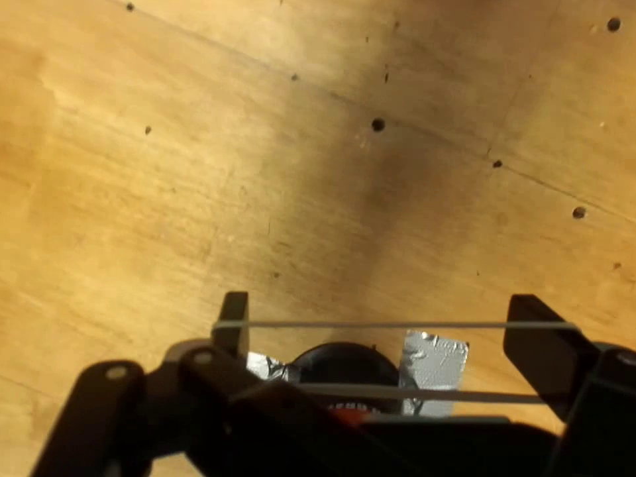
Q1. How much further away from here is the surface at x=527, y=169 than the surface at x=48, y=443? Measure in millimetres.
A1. 278

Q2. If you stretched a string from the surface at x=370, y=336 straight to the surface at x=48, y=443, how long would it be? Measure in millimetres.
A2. 307

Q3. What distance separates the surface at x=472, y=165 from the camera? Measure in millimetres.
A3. 361

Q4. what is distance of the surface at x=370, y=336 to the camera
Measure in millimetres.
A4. 375

